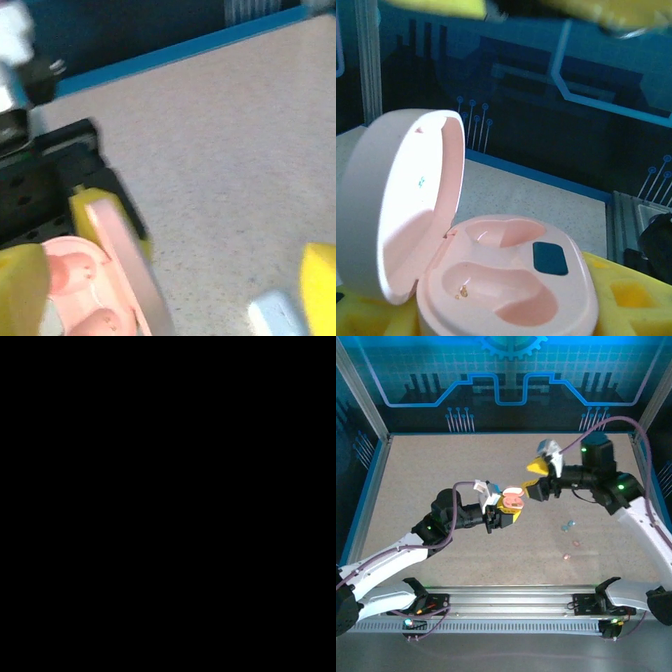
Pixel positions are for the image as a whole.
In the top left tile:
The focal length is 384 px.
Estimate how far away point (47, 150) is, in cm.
19.5
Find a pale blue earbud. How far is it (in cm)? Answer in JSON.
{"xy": [277, 317], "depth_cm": 39.7}
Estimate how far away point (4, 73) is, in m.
0.137
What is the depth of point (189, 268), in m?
0.472
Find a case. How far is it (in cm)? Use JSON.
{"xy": [84, 303], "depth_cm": 15.2}
